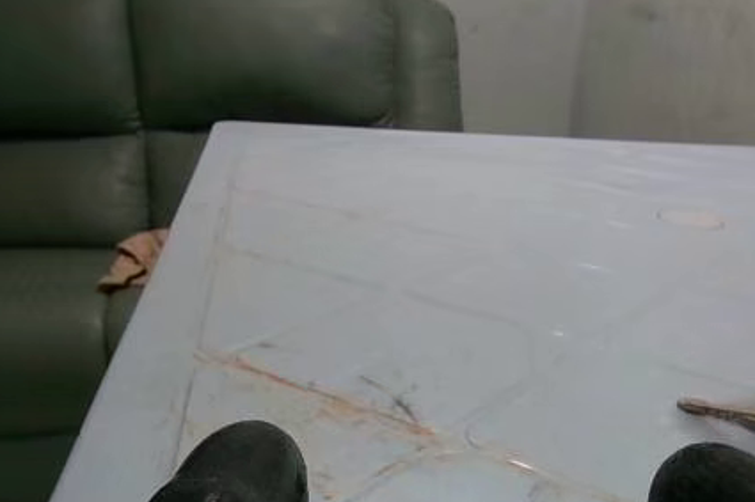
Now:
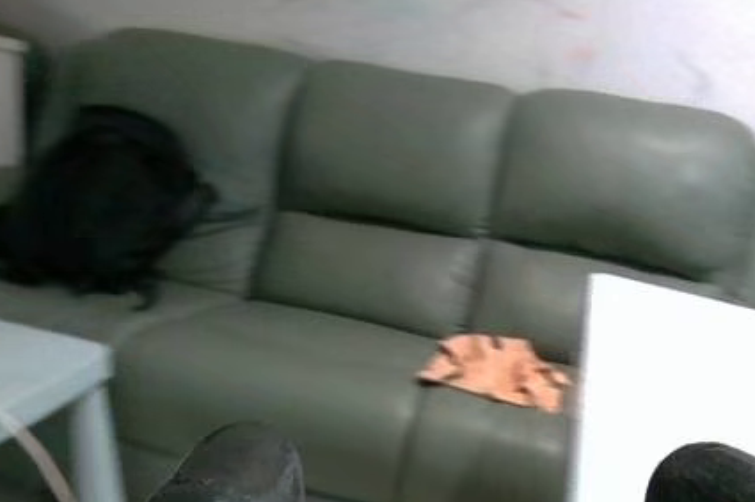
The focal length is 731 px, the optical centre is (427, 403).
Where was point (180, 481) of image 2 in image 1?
on the gripper
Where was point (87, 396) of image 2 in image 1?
out of view
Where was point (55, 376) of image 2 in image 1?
out of view
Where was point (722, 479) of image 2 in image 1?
on the gripper
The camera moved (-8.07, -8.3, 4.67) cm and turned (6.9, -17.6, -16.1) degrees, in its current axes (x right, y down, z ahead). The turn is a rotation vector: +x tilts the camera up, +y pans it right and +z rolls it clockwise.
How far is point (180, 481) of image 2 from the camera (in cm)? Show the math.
In image 1: it moves with the camera, so can't triangulate
Depth by eye ~ 8.0 cm
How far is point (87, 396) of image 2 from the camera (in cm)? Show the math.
In image 1: out of view, so can't triangulate
Depth by eye ~ 111.0 cm
